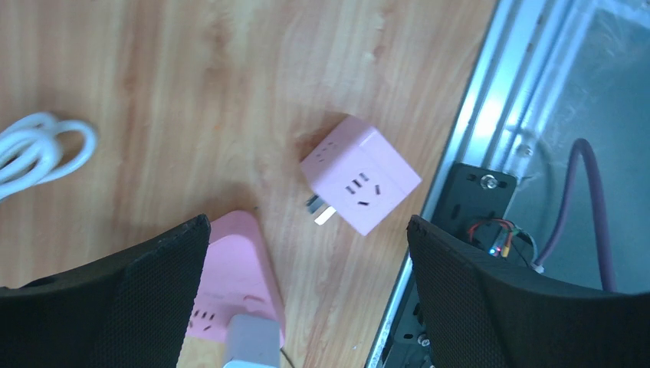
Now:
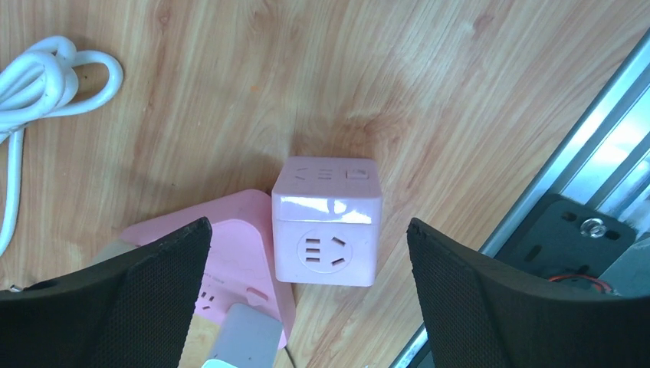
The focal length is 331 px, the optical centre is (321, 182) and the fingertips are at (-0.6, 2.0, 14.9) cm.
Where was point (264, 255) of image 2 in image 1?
[256, 262]
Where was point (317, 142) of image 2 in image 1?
[276, 161]
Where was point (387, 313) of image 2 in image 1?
[361, 292]
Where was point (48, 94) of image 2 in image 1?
[45, 162]
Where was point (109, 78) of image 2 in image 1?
[85, 141]
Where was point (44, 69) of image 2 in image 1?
[30, 141]
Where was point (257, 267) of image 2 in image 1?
[252, 275]
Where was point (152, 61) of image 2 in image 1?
[122, 121]
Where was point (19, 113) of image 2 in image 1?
[9, 186]
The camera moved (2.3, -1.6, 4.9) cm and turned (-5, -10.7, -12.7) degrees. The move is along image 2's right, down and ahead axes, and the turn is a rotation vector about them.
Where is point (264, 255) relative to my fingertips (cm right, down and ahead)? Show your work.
Match in image 1: (256, 262)
Lens distortion: small
With the camera's turn undone = (256, 262) rotated by (5, 10.7, 12.7) degrees = (307, 222)
Parallax in x = 307 - 264 = 43 px
Pixels from centre = 307 - 321 = -14 px
Depth = (focal length · move right - pixels from centre · move ahead) / parallax = (331 · 2.3 - (-14) · 4.9) / 43 = (761.3 - (-68.6)) / 43 = 829.9 / 43 = 19.3 cm
Right of the camera = (x - centre x) · depth / focal length = (264 - 321) · 19.3 / 331 = -3.3 cm
Down from the camera = (y - centre y) · depth / focal length = (255 - 182) · 19.3 / 331 = 4.3 cm
From the fingertips = (right, down, depth) - fingertips = (-3.3, 4.3, 19.3) - (-0.6, 2.0, 14.9) = (-2.7, 2.3, 4.4) cm
Between the fingers? no
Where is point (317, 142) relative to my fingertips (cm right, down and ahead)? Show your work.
Match in image 1: (276, 161)
Lens distortion: small
With the camera's turn undone = (276, 161) rotated by (5, 10.7, 12.7) degrees = (346, 130)
Parallax in x = 346 - 317 = 29 px
Pixels from centre = 346 - 321 = 25 px
Depth = (focal length · move right - pixels from centre · move ahead) / parallax = (331 · 2.3 - 25 · 4.9) / 29 = (761.3 - 122.5) / 29 = 638.8 / 29 = 22.0 cm
Right of the camera = (x - centre x) · depth / focal length = (317 - 321) · 22.0 / 331 = -0.3 cm
Down from the camera = (y - centre y) · depth / focal length = (142 - 182) · 22.0 / 331 = -2.7 cm
From the fingertips = (right, down, depth) - fingertips = (-0.3, -2.7, 22.0) - (-0.6, 2.0, 14.9) = (0.3, -4.7, 7.1) cm
Between the fingers? no
